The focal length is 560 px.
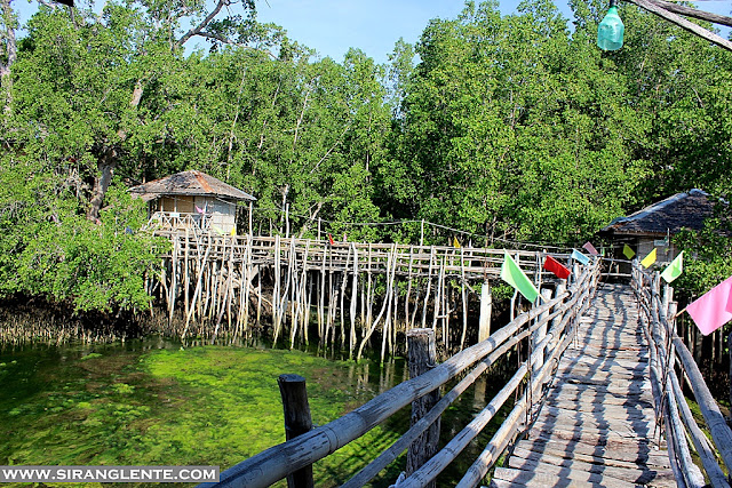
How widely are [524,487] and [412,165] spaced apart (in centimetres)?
1845

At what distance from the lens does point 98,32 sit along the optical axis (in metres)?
20.6

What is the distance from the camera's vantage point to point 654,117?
2420 centimetres

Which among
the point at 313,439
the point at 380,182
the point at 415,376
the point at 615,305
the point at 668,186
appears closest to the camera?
the point at 313,439

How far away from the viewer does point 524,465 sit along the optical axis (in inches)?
159

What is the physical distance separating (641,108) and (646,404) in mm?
23136

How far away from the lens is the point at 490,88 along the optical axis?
19.8 metres

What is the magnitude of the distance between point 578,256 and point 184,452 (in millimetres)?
8054

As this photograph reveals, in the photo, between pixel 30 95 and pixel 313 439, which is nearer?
pixel 313 439

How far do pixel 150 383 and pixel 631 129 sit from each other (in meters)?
19.5

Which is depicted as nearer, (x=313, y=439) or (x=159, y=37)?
(x=313, y=439)

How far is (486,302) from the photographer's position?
1512cm

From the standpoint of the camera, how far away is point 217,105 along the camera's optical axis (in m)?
25.4

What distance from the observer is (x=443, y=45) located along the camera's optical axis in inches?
867

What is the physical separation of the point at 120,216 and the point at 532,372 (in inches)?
576

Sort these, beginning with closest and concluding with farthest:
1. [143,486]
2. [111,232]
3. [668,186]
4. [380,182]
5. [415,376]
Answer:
1. [415,376]
2. [143,486]
3. [111,232]
4. [668,186]
5. [380,182]

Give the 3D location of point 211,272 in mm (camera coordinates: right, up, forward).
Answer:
(-5379, -992, 19562)

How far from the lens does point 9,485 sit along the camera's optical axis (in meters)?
7.17

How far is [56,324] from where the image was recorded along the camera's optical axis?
15.3 meters

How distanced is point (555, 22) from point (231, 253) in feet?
69.6

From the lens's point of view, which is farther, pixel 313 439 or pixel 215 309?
pixel 215 309

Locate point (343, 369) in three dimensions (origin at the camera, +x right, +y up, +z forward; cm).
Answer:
(-55, -308, 1380)

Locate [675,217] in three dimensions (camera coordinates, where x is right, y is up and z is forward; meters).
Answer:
(9.80, 0.83, 17.84)
